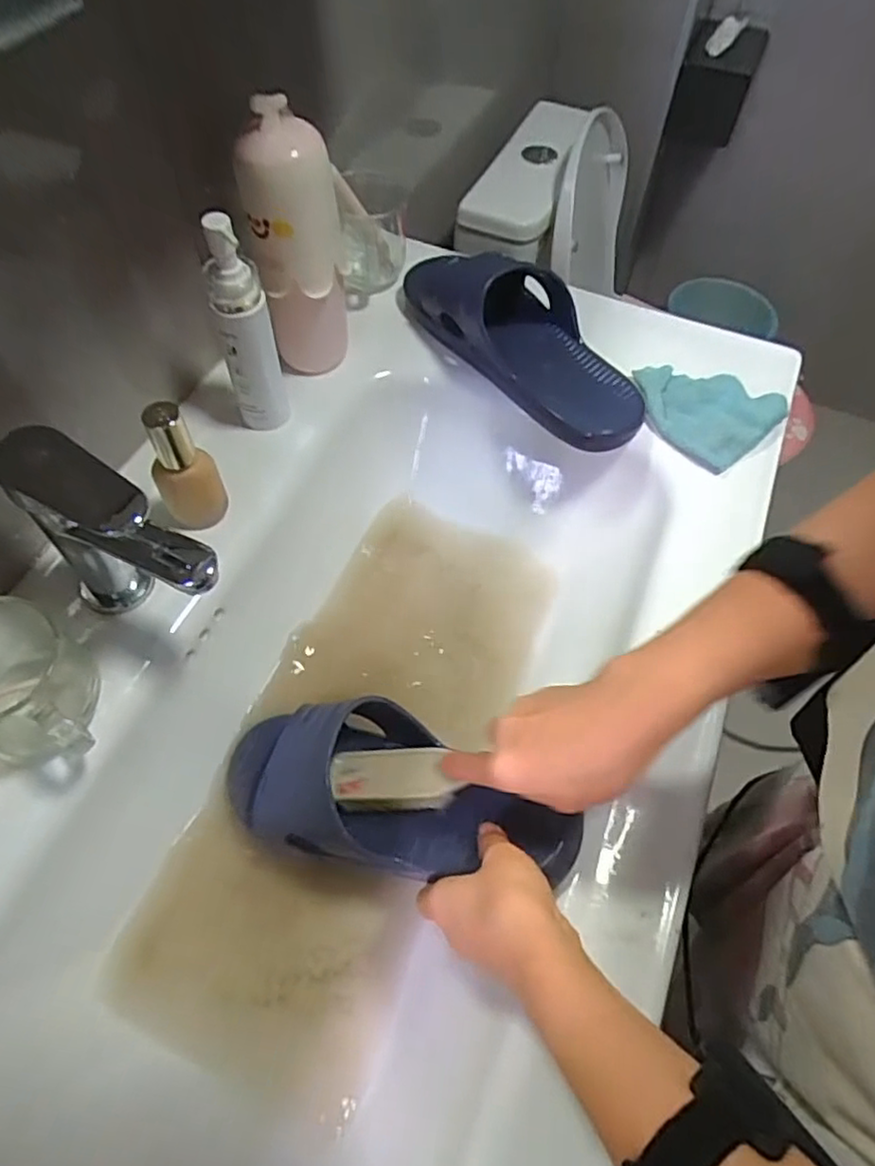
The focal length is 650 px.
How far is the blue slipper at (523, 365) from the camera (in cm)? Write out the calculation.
Opposite edges: (419, 262), (635, 436)
Real size parallel to the image plane ≈ 25.7 cm
Size in pixels = sqrt((635 - 419)^2 + (436 - 262)^2) = 277 px
Depth = focal length * real size / size in pixels = 650 * 25.7 / 277 = 60.3 cm
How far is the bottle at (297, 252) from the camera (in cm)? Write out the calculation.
Opposite edges: (270, 93), (317, 376)
Real size parallel to the image plane ≈ 23.7 cm
Size in pixels = sqrt((317 - 270)^2 + (376 - 93)^2) = 287 px
Depth = focal length * real size / size in pixels = 650 * 23.7 / 287 = 53.7 cm
